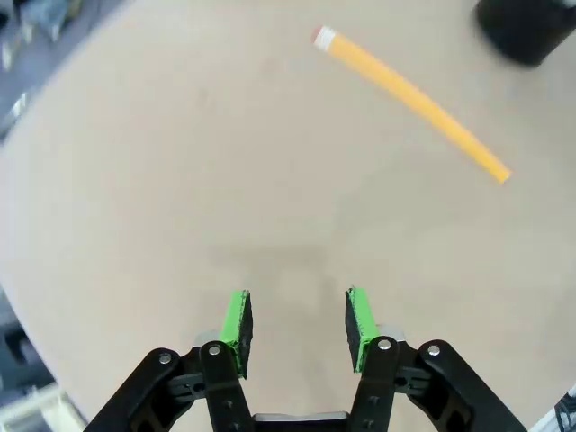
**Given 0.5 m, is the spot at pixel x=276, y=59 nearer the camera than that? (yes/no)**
yes

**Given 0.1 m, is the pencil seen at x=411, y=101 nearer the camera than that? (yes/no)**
no

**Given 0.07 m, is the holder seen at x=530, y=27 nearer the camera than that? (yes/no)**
no

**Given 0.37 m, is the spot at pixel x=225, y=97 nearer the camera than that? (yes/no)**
yes

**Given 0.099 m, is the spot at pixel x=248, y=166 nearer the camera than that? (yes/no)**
no

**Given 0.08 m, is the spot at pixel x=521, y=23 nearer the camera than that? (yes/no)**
no

